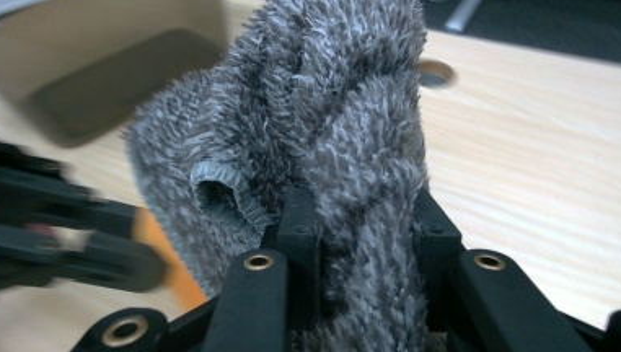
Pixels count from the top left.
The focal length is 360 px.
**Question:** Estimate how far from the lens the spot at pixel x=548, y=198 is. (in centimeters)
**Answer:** The camera is 25.4cm from the spot at pixel x=548, y=198.

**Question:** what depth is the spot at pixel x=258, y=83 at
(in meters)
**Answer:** 0.098m.

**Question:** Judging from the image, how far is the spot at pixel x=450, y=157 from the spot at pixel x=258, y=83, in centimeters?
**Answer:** My estimate is 22.8cm.

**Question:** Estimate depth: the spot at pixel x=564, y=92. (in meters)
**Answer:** 0.329m, roughly.

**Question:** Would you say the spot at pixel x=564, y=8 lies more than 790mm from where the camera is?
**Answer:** Yep.

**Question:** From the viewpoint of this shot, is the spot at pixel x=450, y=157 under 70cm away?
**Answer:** Yep.

